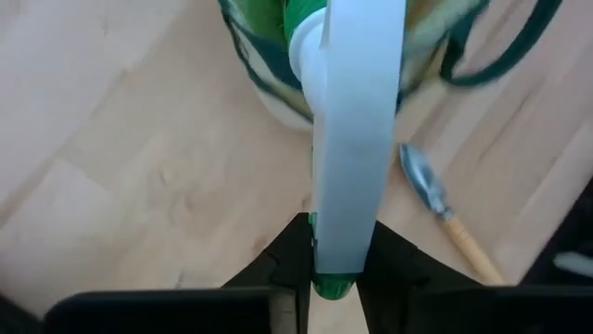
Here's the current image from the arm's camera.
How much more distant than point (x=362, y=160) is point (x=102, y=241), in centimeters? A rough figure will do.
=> 19
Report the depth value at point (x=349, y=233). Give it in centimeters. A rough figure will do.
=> 8
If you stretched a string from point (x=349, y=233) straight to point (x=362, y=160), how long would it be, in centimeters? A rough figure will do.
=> 2
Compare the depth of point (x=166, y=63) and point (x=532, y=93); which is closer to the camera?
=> point (x=166, y=63)
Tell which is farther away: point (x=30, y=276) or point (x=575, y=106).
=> point (x=575, y=106)
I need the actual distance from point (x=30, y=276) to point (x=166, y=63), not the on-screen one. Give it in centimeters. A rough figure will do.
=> 21
